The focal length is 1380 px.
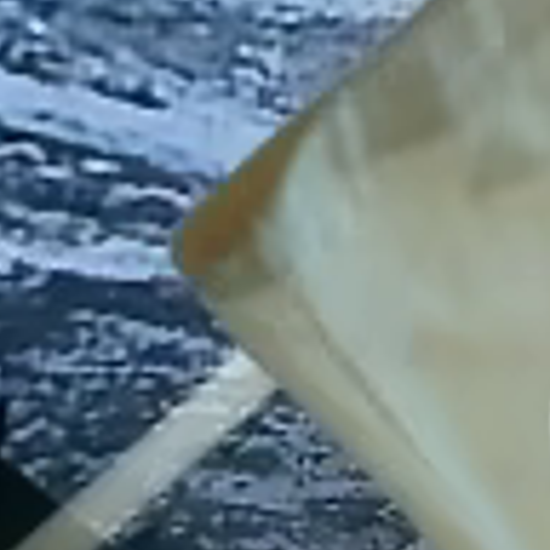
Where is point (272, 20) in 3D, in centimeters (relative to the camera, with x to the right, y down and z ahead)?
(0.0, -4.1, 22.2)

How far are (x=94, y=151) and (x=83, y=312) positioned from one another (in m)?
0.029

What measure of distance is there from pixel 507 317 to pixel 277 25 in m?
0.092

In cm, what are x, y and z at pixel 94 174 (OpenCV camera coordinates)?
(-2.9, -1.6, 21.8)

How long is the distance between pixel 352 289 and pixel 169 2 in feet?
0.239

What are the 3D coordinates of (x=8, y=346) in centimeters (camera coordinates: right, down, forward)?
(-4.3, 1.2, 22.4)

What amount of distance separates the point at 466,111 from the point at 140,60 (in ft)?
0.231

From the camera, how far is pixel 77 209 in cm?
22.0

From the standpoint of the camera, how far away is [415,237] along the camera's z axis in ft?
0.860

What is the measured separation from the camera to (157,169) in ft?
0.735

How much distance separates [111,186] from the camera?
0.725ft

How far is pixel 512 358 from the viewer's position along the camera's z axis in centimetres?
29.0

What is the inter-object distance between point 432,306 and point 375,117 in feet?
0.151

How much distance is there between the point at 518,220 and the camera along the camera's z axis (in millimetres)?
274

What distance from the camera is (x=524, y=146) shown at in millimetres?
267

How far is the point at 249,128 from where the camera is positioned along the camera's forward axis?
0.230 m

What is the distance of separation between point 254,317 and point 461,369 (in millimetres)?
55

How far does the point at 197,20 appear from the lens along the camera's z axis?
8.44 inches
